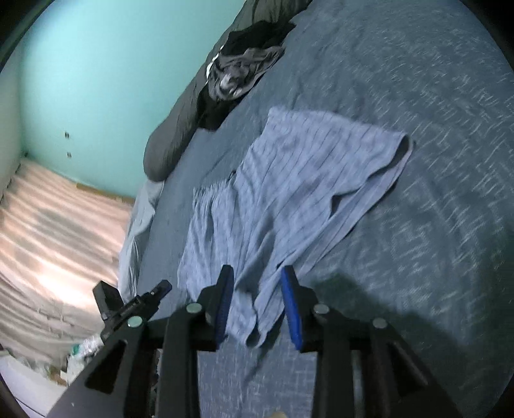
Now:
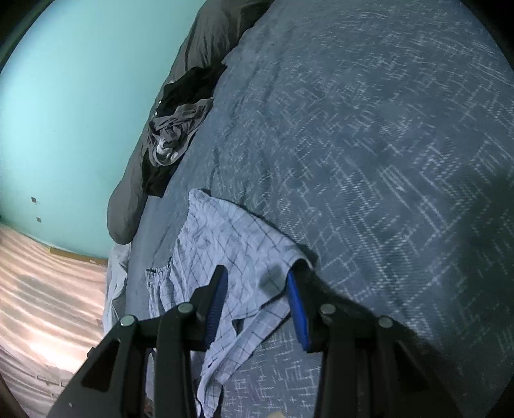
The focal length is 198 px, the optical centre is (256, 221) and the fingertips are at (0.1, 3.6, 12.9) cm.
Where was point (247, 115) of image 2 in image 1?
[334, 58]
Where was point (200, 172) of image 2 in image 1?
[278, 98]
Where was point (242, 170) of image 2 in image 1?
[332, 93]
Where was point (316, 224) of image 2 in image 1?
[415, 120]
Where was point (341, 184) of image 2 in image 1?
[428, 101]
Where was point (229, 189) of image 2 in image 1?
[319, 106]
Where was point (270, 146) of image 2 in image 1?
[363, 77]
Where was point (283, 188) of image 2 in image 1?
[381, 100]
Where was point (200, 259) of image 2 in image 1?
[281, 160]
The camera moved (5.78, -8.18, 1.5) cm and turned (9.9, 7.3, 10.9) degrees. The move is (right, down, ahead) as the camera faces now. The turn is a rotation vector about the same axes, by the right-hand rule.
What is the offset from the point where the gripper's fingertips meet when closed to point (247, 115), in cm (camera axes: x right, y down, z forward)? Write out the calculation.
Match in image 1: (334, 58)
Lens distortion: too large to triangulate
Depth ≈ 25.1 cm
Right of the camera ≈ -1.3 cm
Down from the camera ≈ -14.9 cm
From the fingertips = (right, down, depth) - fingertips = (-1.3, -14.9, 25.1) - (0.1, 3.6, 12.9) = (-1.4, -18.5, 12.2) cm
Between the fingers? no
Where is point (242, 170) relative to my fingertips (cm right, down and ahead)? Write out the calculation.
Match in image 1: (332, 93)
Lens distortion: too large to triangulate
Depth ≈ 22.2 cm
Right of the camera ≈ -1.7 cm
Down from the camera ≈ -5.9 cm
From the fingertips = (right, down, depth) - fingertips = (-1.7, -5.9, 22.2) - (0.1, 3.6, 12.9) = (-1.8, -9.5, 9.3) cm
Between the fingers? no
